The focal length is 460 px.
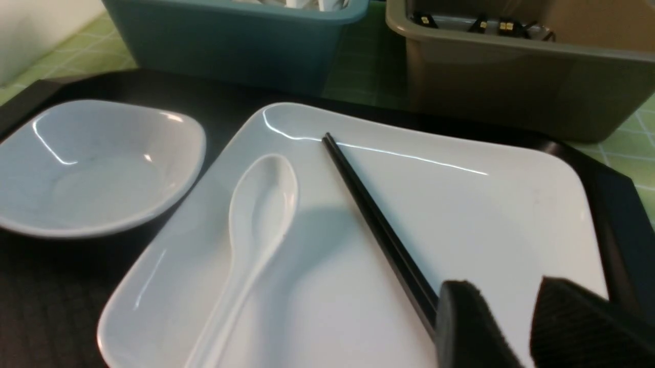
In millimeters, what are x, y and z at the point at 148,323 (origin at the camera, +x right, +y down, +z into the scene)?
(-97, 68, 240)

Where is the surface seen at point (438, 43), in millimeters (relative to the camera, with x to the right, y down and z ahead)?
(71, -105, 328)

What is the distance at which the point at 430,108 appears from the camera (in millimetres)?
384

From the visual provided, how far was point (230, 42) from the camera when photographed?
0.376m

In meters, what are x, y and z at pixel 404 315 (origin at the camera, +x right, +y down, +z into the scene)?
(0.037, 0.068, 0.256)

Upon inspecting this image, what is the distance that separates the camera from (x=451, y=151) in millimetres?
357

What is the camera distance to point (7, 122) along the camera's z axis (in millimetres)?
324

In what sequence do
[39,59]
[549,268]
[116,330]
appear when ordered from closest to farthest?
[116,330], [549,268], [39,59]

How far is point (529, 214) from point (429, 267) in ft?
0.294

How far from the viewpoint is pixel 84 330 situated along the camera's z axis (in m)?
0.238

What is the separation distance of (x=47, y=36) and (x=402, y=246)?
1.334 ft

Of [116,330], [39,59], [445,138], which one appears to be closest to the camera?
[116,330]

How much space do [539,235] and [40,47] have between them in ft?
1.543

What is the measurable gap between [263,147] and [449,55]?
5.97 inches

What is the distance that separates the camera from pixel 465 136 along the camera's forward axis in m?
0.376

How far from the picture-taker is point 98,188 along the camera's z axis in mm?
312

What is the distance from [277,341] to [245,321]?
0.83 inches

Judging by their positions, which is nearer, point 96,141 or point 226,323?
point 226,323

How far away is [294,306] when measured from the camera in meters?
0.255

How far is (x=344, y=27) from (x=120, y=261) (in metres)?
0.233

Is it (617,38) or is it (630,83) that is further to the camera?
(617,38)

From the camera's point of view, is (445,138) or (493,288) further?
(445,138)

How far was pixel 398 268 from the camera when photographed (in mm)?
267
